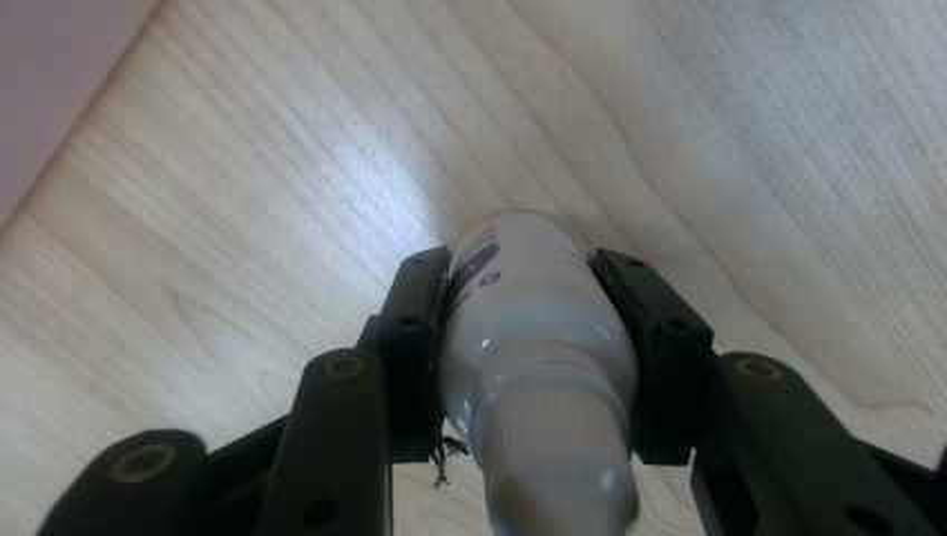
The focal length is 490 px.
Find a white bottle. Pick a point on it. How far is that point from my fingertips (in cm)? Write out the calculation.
Where the fingertips would meet: pixel (510, 305), depth ≈ 11.2 cm
White bottle: pixel (537, 374), depth ≈ 6.6 cm
Ahead = object depth - fingertip depth = 6.6 - 11.2 = -4.6 cm
Right of the fingertips ≈ 0.0 cm
Down from the fingertips ≈ 0.6 cm
Distance = sqrt(ahead^2 + right^2 + down^2) = sqrt((-4.6)^2 + 0.0^2 + 0.6^2) = 4.6 cm
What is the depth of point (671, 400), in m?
0.077
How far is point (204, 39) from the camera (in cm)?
10.5
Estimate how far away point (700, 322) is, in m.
0.076
